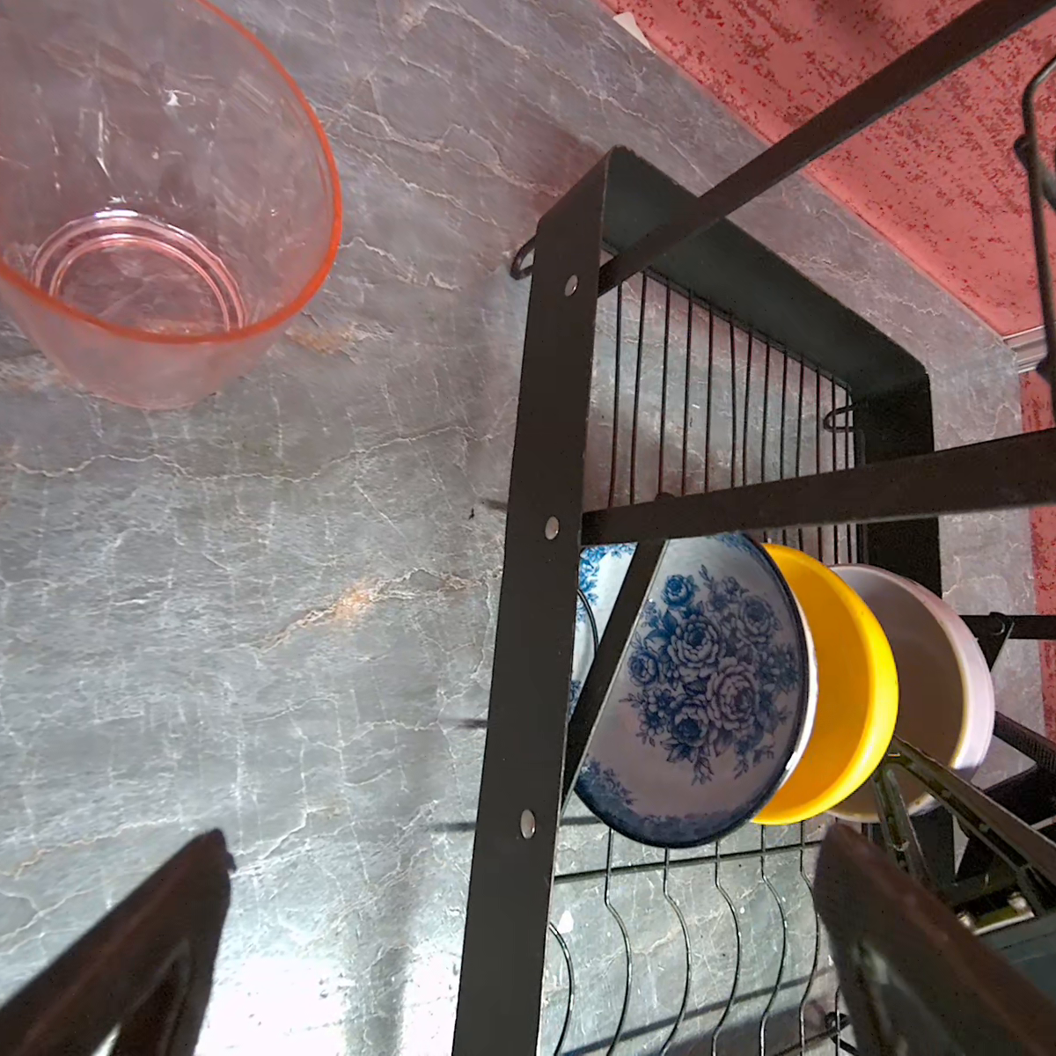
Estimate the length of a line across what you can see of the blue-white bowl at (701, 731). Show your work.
Real size ≈ 10.6 cm
Edges: (657, 845), (770, 559)
Size in the image = √((770 − 657)² + (845 − 559)²) = 308 px
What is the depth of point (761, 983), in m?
0.335
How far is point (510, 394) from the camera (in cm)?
29.0
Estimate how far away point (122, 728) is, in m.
0.191
